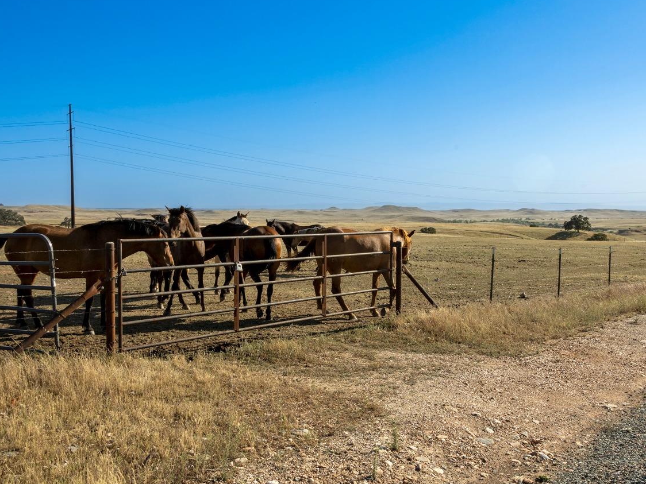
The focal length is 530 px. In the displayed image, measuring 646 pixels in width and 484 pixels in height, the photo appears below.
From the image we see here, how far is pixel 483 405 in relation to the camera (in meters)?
5.72

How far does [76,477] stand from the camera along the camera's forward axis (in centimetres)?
370

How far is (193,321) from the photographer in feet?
32.5

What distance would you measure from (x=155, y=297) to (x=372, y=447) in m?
9.48

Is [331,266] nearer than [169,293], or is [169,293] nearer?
[169,293]

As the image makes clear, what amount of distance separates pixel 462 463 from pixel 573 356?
14.6ft

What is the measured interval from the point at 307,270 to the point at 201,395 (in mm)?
14749

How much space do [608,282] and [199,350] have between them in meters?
14.6

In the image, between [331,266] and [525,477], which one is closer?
[525,477]

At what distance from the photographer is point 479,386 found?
636 centimetres

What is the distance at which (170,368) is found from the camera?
21.0ft

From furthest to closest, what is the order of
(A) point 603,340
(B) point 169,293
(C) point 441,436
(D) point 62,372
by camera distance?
1. (A) point 603,340
2. (B) point 169,293
3. (D) point 62,372
4. (C) point 441,436

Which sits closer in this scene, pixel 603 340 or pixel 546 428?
pixel 546 428

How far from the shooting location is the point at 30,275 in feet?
31.3

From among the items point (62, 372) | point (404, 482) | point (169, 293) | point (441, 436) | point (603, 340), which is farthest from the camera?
point (603, 340)

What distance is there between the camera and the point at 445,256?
27232 mm

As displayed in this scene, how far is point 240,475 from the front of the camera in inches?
156

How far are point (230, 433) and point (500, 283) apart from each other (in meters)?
13.9

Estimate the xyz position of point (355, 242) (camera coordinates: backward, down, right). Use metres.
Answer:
(-10.67, 0.00, 0.67)

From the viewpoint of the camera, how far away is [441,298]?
13488 millimetres

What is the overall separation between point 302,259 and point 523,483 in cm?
607

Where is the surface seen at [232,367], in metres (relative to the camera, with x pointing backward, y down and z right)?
(-6.65, 1.56, -1.11)

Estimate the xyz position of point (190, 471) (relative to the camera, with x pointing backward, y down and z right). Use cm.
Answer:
(-398, 169, -97)
